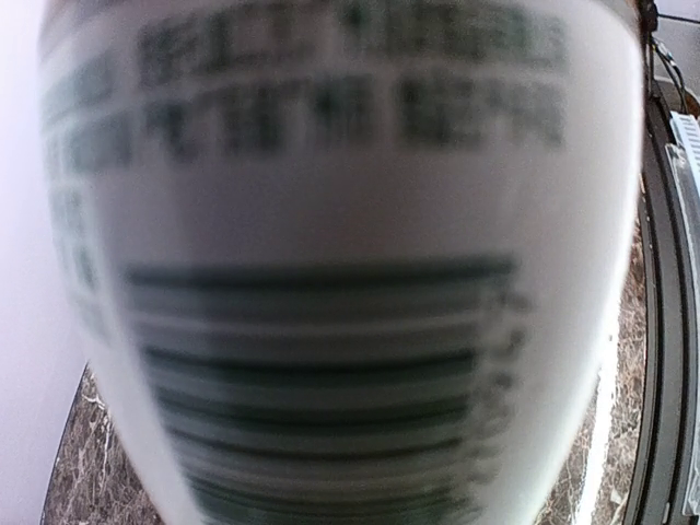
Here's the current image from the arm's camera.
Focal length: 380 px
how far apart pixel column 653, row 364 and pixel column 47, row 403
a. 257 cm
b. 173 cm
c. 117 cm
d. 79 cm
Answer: d. 79 cm
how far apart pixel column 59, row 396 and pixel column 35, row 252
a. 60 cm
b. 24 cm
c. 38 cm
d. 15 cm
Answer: b. 24 cm
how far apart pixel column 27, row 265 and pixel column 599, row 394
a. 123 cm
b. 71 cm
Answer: b. 71 cm
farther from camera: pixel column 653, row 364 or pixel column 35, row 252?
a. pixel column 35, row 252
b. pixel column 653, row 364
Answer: a. pixel column 35, row 252
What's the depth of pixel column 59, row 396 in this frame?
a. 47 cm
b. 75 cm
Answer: a. 47 cm
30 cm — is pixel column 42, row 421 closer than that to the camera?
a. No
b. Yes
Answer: a. No
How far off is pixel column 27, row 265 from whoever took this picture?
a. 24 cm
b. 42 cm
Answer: b. 42 cm
